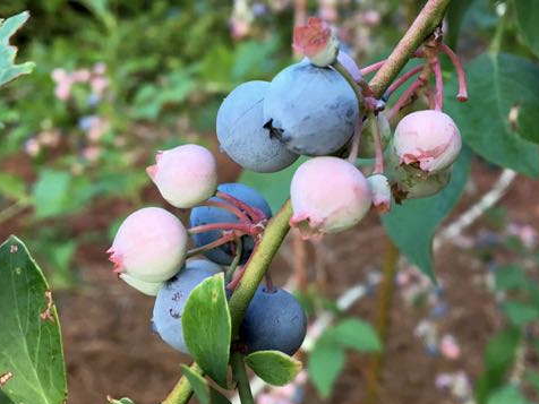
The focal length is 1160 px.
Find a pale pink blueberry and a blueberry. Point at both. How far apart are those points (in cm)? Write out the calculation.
Pale pink blueberry: pixel (148, 248), depth ~ 18.1 cm
Blueberry: pixel (310, 109), depth ~ 16.9 cm
Difference across the image ~ 3.2 cm
Depth difference = 18.1 - 16.9 = 1.2 cm
Distance = sqrt(difference across the image**2 + depth difference**2) = sqrt(3.2**2 + 1.2**2) = 3.4 cm
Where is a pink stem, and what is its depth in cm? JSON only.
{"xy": [459, 72], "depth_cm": 19.7}
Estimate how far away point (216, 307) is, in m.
0.17
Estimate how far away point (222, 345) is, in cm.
16.9
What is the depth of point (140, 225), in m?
0.18
